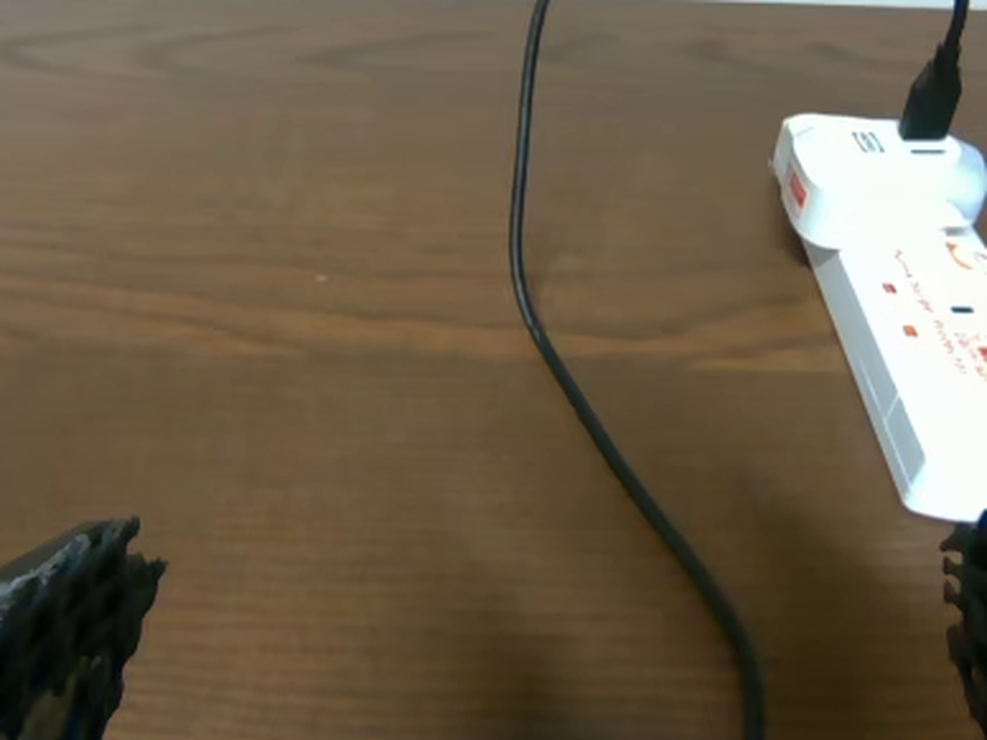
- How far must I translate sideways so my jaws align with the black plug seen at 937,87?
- right 14.5 centimeters
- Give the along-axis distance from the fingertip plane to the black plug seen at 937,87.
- 23.1 centimeters
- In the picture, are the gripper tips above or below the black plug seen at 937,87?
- below
